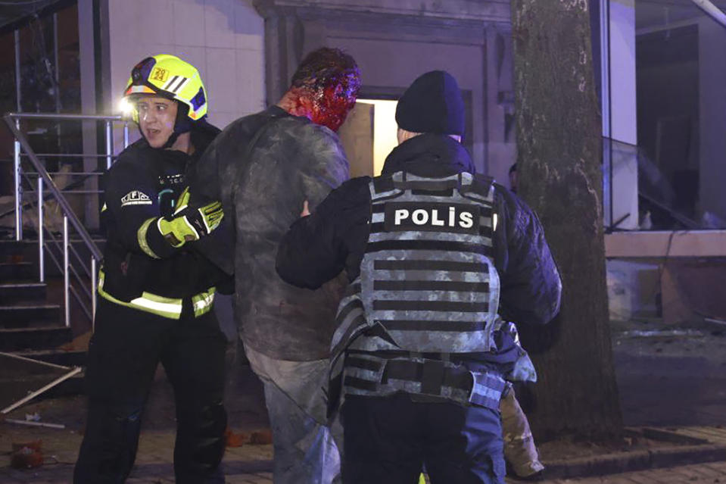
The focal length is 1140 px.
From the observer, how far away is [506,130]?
15.0 metres

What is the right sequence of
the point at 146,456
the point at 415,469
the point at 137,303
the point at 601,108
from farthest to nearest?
the point at 601,108
the point at 146,456
the point at 137,303
the point at 415,469

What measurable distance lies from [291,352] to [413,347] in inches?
33.2

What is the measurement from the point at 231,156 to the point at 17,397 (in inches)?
210

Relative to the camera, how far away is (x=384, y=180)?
11.7 feet

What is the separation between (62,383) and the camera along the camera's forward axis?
945cm

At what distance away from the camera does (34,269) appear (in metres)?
11.0

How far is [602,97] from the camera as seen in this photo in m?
14.6

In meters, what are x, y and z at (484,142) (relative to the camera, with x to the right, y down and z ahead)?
(1.59, -1.29, 14.79)

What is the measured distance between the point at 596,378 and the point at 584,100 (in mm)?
1763

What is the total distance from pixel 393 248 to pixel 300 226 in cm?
39

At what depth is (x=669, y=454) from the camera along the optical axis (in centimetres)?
705

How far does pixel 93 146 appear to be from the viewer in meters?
13.9

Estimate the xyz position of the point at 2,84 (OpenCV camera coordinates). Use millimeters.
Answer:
(-5372, -2347, 16953)

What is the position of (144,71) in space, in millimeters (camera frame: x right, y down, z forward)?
(-920, -716, 4781)

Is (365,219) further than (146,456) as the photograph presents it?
No

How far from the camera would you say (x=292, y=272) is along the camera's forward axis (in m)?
3.74

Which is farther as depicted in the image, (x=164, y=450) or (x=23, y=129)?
(x=23, y=129)

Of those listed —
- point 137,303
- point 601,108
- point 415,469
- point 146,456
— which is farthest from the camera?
point 601,108

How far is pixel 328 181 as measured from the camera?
418cm

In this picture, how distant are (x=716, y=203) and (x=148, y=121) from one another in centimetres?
1238

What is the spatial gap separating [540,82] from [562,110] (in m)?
0.22

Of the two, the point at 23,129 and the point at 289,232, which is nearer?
the point at 289,232
